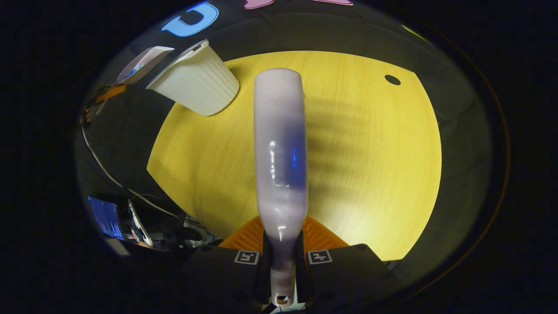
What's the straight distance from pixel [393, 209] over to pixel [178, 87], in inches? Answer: 22.4 inches
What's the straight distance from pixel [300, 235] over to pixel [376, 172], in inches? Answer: 8.7 inches
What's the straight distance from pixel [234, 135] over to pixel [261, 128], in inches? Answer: 10.7 inches
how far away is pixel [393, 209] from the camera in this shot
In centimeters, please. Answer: 19.8 centimeters
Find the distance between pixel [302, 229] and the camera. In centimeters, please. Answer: 10.5 centimeters
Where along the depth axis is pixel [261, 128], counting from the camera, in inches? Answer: 3.9 inches
